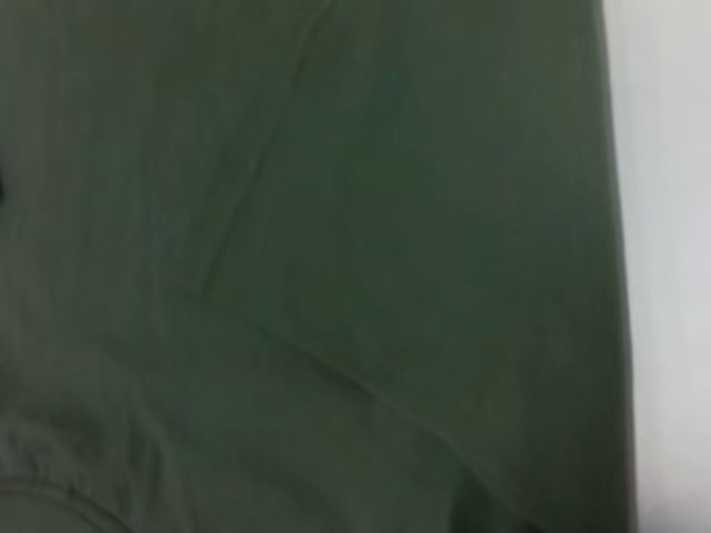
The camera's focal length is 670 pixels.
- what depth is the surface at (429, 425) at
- 21.4 cm
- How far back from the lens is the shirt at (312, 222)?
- 24.7 cm
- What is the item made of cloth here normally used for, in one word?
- Wearing
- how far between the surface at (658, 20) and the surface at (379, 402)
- 14.2 cm
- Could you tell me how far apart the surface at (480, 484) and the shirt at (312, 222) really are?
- 10.7 cm
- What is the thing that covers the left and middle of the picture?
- Dark green cloth, likely a shirt
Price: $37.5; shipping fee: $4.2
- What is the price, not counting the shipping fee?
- $37.5
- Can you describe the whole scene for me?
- A dark green piece of fabric, which looks like a garment, fills most of the view, with a few seams or creases running across it. Along the right side there is a strip of plain, pale surface. The picture is rather blurry and dim.
